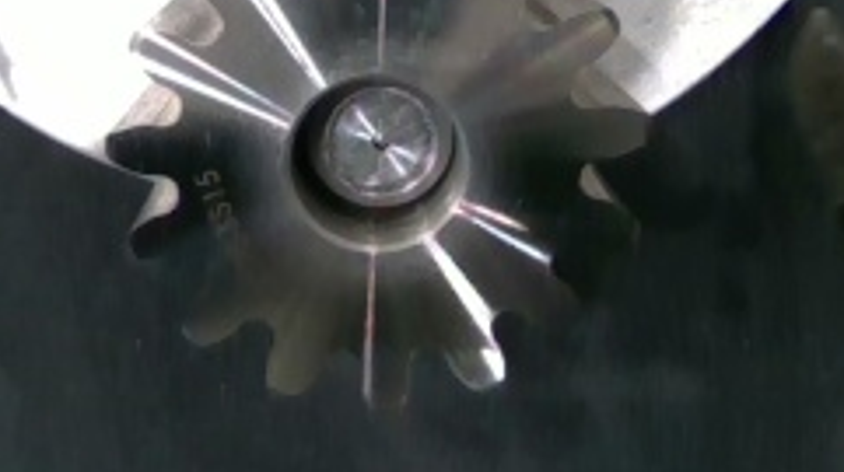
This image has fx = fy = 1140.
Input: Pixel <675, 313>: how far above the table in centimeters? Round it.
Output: 0cm
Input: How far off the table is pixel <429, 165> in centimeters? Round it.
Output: 3cm
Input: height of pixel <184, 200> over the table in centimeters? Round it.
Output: 4cm
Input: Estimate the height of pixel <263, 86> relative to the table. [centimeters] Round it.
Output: 4cm
